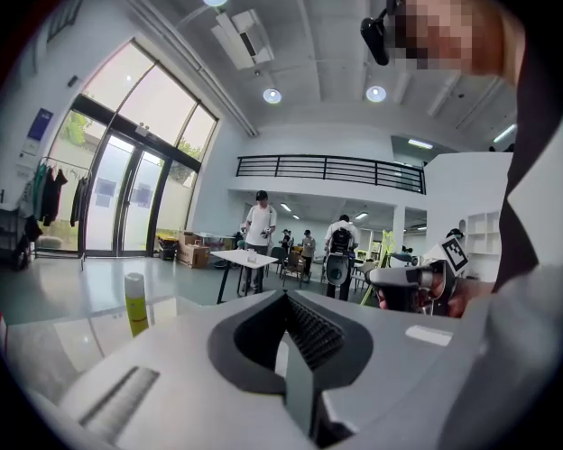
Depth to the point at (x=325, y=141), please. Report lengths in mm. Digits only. 3743
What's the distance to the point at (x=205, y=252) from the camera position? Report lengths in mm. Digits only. 3007
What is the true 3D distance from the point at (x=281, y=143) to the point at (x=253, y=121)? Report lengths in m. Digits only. 1.735
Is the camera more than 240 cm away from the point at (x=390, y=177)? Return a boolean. True
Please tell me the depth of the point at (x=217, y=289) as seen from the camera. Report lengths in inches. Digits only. 81.8
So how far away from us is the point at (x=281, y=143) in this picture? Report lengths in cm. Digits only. 418.3
